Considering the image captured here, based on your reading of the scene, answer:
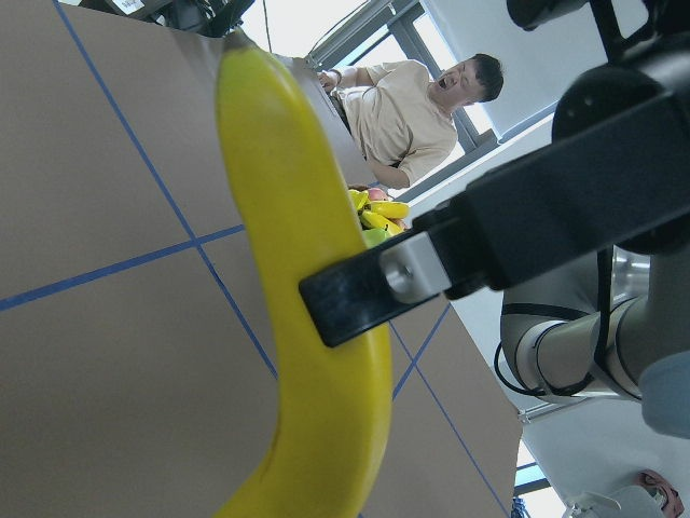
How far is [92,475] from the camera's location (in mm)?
456

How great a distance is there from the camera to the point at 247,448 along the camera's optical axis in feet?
2.011

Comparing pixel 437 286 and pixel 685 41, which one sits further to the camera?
pixel 685 41

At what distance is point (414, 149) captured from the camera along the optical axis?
2153 millimetres

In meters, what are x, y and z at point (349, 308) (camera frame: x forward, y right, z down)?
(0.166, 0.002, 0.016)

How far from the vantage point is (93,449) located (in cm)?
46.8

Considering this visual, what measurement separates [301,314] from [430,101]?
210.8 cm

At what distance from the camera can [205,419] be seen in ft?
1.914

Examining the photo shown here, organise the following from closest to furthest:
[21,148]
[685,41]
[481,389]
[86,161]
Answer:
[685,41] → [21,148] → [86,161] → [481,389]

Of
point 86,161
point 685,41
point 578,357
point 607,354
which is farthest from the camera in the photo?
point 86,161

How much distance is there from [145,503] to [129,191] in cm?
37.9

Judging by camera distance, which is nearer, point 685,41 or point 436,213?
point 436,213

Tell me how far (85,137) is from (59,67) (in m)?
0.111

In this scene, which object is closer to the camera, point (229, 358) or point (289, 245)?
point (289, 245)

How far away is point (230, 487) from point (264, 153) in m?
0.499

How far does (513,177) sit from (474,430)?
1130 millimetres

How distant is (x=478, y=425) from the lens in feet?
3.904

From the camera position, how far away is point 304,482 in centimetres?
18.9

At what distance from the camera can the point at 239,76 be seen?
18.3 cm

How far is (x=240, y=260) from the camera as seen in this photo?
77.2 cm

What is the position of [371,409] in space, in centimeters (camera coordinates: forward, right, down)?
(18.1, 0.9, 5.4)

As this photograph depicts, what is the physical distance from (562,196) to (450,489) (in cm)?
93.2

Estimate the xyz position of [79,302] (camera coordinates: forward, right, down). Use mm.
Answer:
(526, -280, 44)
